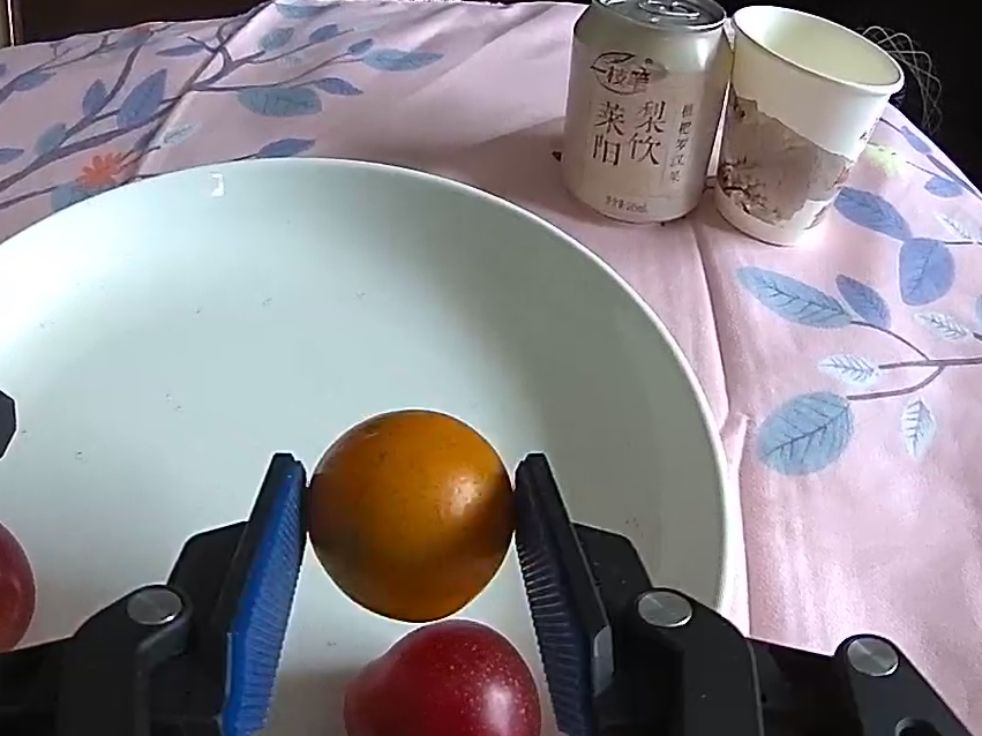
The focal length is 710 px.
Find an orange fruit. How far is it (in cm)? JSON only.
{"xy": [410, 516], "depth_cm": 10.9}
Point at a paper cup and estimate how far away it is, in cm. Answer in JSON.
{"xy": [808, 94], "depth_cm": 22.3}
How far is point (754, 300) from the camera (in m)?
0.248
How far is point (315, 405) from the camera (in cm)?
21.6
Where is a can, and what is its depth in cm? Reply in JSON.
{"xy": [647, 83], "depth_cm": 24.5}
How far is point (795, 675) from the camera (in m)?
0.065
